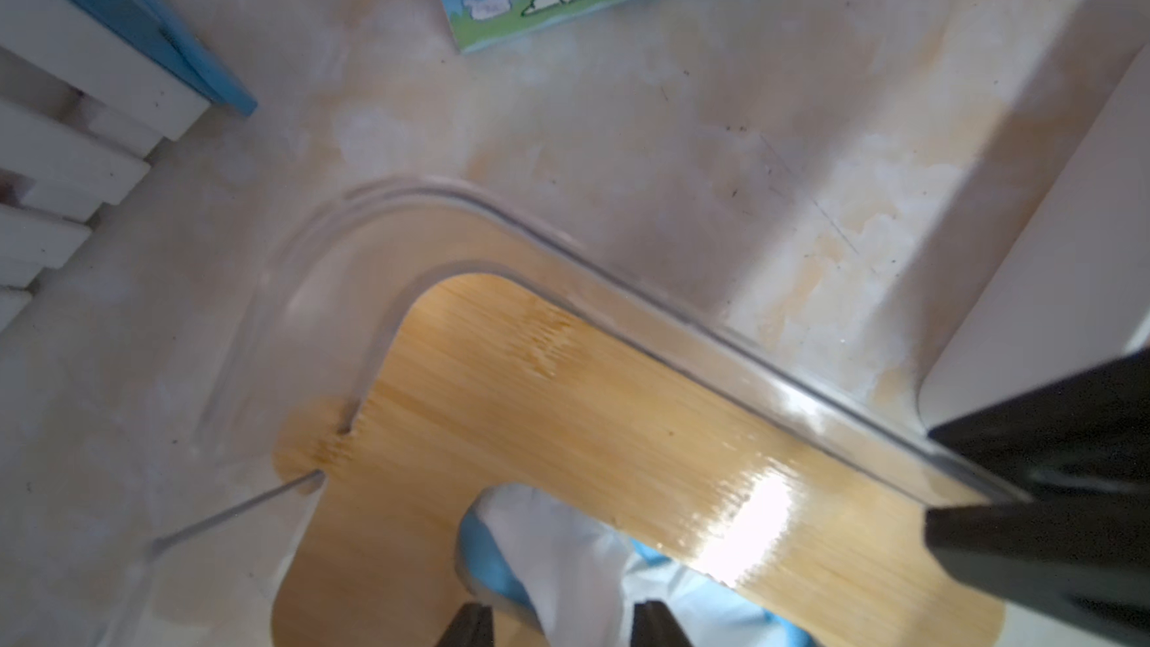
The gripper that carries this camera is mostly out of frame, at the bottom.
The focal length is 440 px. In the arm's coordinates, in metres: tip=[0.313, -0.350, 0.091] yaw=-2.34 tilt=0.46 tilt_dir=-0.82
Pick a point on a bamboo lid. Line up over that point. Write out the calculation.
Bamboo lid: pixel (534, 413)
Where the gripper would land: (557, 621)
Gap right in the image ≈ -0.005 m
Gap up in the image ≈ 0.044 m
Image right, in the arm's axes = (cos(yaw), sin(yaw)) = (cos(-2.34), sin(-2.34)) = (-0.696, -0.718)
Image up, in the arm's axes = (-sin(yaw), cos(yaw)) = (0.718, -0.696)
Move = gap right × image right + gap up × image up = -0.005 × (-0.696, -0.718) + 0.044 × (0.718, -0.696) = (0.035, -0.027) m
Goal = tip + move = (0.313, -0.350) + (0.035, -0.027) = (0.348, -0.377) m
Length of the move = √(0.035² + (-0.027)²) = 0.044 m
Lined up to begin with (within 0.02 m)? 0.044 ≥ 0.02, so no
